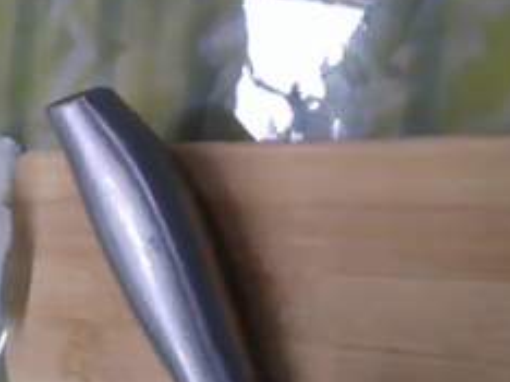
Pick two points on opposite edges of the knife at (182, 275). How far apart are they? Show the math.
Physical size: about 2.9 cm
Endpoints: (124, 300), (215, 262)
Size in the image = sqrt((215 - 124)^2 + (300 - 262)^2) = 99 px
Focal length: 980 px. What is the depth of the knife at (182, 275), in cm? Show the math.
Distance = focal length * physical size / size in the image = 980 * 2.9 / 99 = 28.7 cm
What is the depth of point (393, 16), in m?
0.29
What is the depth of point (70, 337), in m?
0.33
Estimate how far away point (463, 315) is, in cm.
26.0
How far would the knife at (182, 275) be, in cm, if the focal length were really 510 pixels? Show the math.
Distance = focal length * physical size / size in the image = 510 * 2.9 / 99 = 14.9 cm
